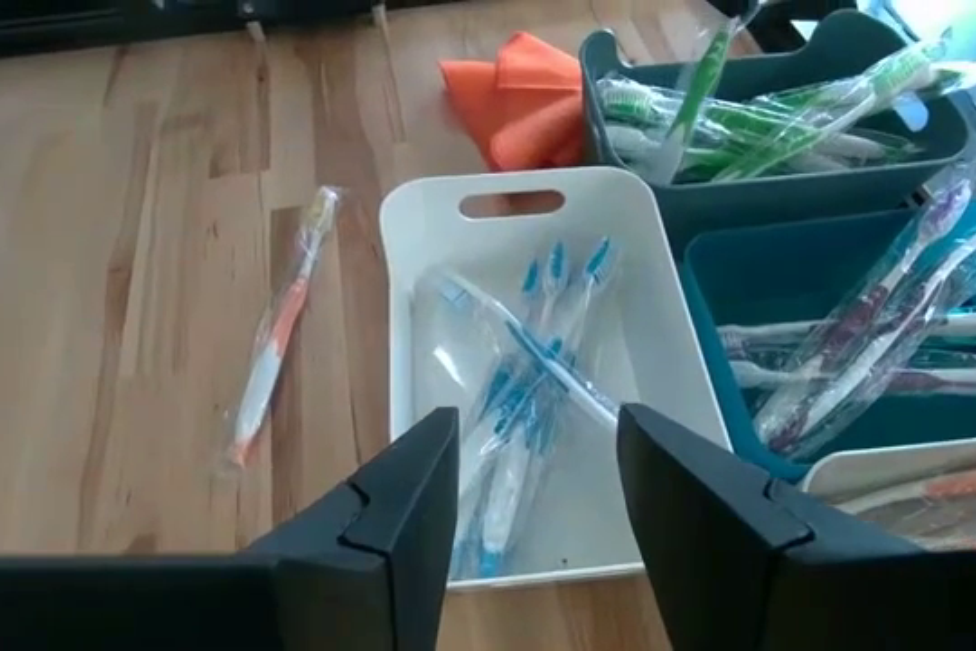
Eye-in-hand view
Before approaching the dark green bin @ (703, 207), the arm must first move 100 mm right and 6 mm up.
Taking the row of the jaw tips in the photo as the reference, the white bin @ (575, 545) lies below it.
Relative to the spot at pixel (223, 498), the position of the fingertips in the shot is higher.
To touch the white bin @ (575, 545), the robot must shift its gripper 28 mm right, 138 mm down and 125 mm forward.
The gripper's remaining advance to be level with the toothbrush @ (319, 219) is 294 mm.
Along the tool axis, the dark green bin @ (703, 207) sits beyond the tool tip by 212 mm.
